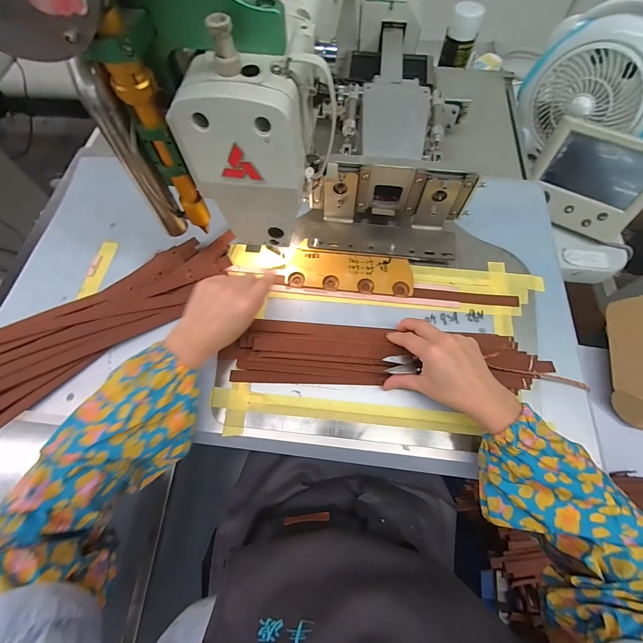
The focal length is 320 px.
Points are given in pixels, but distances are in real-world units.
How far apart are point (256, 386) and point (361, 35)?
2.426ft

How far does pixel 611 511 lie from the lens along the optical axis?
0.283 m

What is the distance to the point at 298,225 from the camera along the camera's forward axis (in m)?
0.504

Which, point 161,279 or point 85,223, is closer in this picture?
point 161,279

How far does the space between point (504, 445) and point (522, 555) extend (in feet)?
1.245

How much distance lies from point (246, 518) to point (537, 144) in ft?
3.027

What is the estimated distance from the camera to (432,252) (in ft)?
1.532

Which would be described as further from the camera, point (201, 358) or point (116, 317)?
point (116, 317)

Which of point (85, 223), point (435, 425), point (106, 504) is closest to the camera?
point (106, 504)

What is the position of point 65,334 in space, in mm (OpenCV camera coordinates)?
(-335, 17, 419)

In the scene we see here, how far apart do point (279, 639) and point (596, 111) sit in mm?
887

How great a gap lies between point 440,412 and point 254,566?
0.251 m

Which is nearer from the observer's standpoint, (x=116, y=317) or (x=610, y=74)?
(x=116, y=317)

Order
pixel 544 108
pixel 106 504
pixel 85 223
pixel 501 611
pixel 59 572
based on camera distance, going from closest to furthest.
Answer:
pixel 59 572
pixel 106 504
pixel 85 223
pixel 501 611
pixel 544 108

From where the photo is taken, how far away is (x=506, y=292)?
0.459 metres

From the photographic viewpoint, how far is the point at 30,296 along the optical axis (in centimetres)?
46.5

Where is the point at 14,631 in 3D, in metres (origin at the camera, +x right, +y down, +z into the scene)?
(-0.194, 0.195, 0.202)

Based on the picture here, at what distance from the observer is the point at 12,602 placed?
0.691 feet

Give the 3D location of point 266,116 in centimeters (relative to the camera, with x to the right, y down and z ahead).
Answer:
(-4.2, -15.5, 24.2)

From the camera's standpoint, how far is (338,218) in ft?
1.605

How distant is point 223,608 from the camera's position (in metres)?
0.242

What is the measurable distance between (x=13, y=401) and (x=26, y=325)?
0.102 meters

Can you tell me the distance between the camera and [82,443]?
11.60 inches
